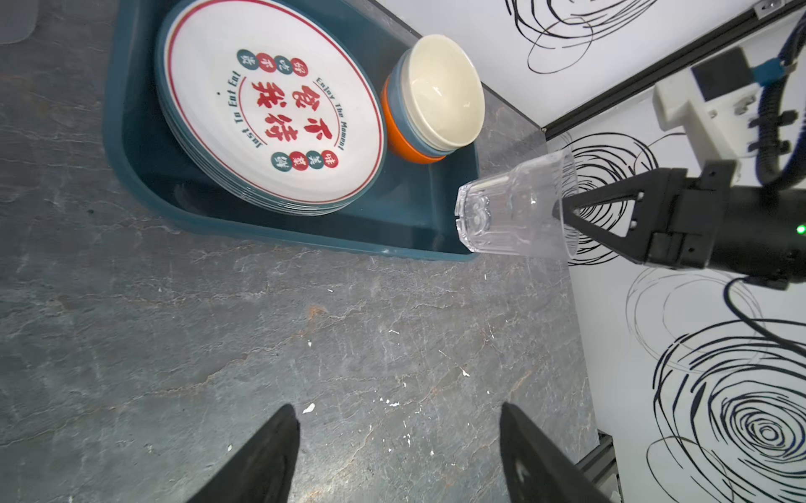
Query: The top plate at <273, 100> doesn't move. Which direction in the frame, up or down, does the faint frosted translucent cup have to travel to reach it?
A: down B: up
Result: B: up
Query: OK, so which way does the top plate at <273, 100> need to be slid to line up with the gripper, left or right in this view?
A: right B: left
Result: A: right
Query: Against the orange bowl at <401, 147>, is the top plate at <273, 100> positioned right or left in this shot?
A: right B: left
Result: B: left
